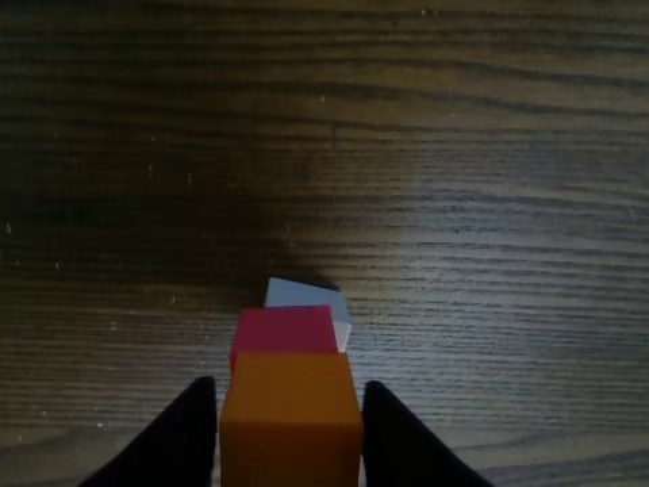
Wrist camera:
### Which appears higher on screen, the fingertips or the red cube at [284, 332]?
The red cube at [284, 332].

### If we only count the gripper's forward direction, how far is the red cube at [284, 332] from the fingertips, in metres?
Roughly 0.020 metres.

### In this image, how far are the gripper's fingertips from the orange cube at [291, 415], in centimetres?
Roughly 1.8 centimetres.

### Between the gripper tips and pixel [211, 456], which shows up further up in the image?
The gripper tips.

